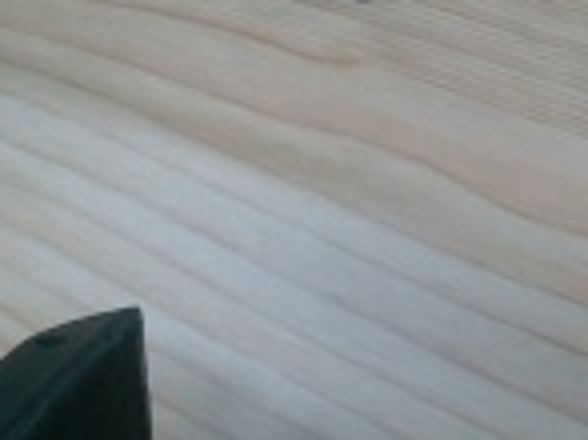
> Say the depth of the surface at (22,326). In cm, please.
The surface at (22,326) sits about 13.7cm away.
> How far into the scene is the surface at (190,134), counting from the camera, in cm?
Approximately 15.6cm.
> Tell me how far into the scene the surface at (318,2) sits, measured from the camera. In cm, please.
I'd estimate 17.2cm.
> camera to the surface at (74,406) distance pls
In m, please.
It's roughly 0.079m from the lens.
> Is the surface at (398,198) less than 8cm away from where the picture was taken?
no
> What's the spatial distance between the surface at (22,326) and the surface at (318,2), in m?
Around 0.082m, point to point.
